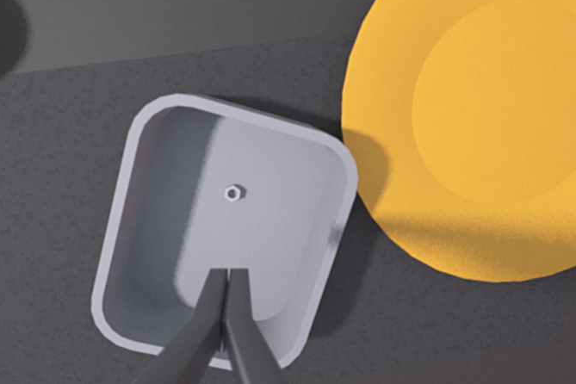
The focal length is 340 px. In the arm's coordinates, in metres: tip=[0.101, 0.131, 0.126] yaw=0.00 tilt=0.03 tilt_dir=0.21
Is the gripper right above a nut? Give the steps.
Nut: pixel (232, 188)
Spot straight below the gripper: (237, 198)
Error right in the image ~ -0.002 m
Error up in the image ~ 0.009 m
Image right, in the arm's axes = (cos(yaw), sin(yaw)) = (cos(0.00), sin(0.00)) = (1.000, 0.000)
Image up, in the arm's axes = (-sin(yaw), cos(yaw)) = (0.000, 1.000)
Move = error right * image right + error up * image up = -0.002 * (1.000, 0.000) + 0.009 * (0.000, 1.000) = (-0.002, 0.009) m
Goal = tip + move = (0.101, 0.131) + (-0.002, 0.009) = (0.099, 0.140) m
Distance to move = sqrt((-0.002)**2 + 0.009**2) = 0.009 m
Lined up (within 0.02 m)? 0.009 < 0.02, so yes
